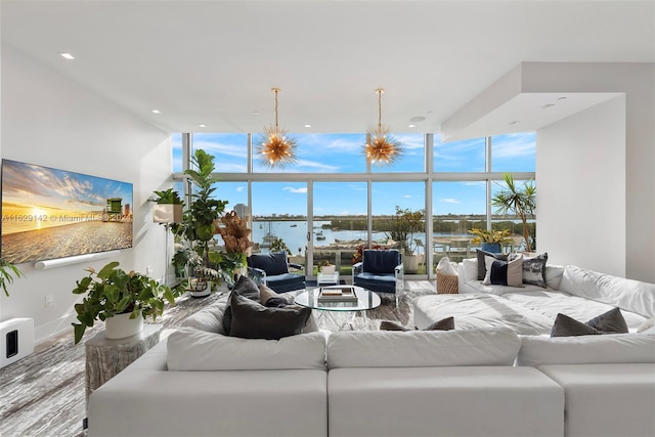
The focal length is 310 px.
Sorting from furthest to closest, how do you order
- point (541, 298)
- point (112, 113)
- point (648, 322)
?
point (112, 113) > point (541, 298) > point (648, 322)

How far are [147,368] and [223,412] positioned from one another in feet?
1.53

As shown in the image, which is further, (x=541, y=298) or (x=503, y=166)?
(x=503, y=166)

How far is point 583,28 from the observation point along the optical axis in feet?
8.83

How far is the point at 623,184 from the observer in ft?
11.4

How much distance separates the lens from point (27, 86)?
3146 mm

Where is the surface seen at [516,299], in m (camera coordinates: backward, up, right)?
(-3.55, -0.91, 2.13)

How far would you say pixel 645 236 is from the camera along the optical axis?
11.3 feet

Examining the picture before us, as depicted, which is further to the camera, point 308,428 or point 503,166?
point 503,166

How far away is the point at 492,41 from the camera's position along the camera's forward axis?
2.85 metres

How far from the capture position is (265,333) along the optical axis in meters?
1.66

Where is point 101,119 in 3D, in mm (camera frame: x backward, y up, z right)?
(-4160, 1313, -2984)

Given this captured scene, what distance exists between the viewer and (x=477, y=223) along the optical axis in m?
6.54

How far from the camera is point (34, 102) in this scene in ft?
10.6

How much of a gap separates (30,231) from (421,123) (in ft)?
17.2

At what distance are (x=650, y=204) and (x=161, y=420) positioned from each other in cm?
484

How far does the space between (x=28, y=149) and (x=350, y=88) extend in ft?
11.4

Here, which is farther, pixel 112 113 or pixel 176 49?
pixel 112 113

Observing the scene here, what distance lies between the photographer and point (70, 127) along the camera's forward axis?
12.0 feet

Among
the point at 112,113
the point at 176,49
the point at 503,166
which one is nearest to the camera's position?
the point at 176,49

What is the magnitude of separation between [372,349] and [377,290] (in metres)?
3.39

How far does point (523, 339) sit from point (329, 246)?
201 inches

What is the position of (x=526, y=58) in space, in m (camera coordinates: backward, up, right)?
(-3.20, 1.62, 2.02)
